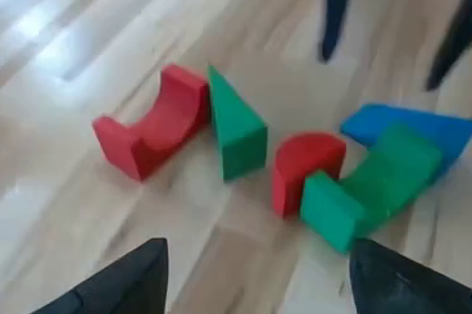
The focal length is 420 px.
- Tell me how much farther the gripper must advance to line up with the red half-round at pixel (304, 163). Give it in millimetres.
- 84mm
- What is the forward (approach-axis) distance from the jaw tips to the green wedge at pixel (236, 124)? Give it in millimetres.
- 106mm
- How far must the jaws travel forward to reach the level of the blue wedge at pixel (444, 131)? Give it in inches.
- 4.2in
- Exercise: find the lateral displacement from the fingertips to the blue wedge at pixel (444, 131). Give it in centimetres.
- 9.8cm right
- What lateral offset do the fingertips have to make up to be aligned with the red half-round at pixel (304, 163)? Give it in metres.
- 0.025m right
